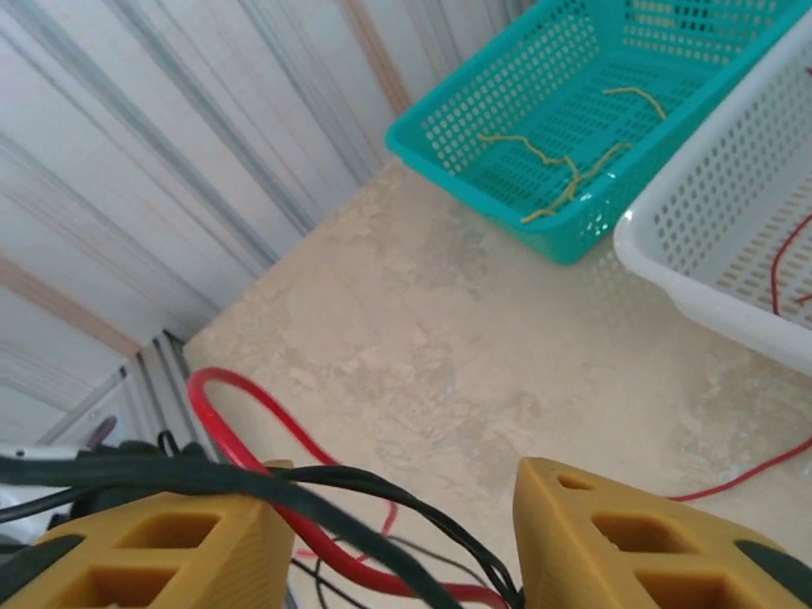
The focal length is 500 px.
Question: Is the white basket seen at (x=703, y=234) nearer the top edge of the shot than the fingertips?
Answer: Yes.

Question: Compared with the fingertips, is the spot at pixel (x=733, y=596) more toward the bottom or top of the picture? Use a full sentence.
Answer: The spot at pixel (x=733, y=596) is nearer the bottom of the picture than the fingertips.

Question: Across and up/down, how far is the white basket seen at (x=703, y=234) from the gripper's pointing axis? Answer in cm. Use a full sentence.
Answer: Move the gripper 23.4 centimeters to the right and 5.7 centimeters down.

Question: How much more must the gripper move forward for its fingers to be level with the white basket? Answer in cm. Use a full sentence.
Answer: Moving straight along its axis, the tool tip reaches the level of the white basket after 31.1 centimeters.

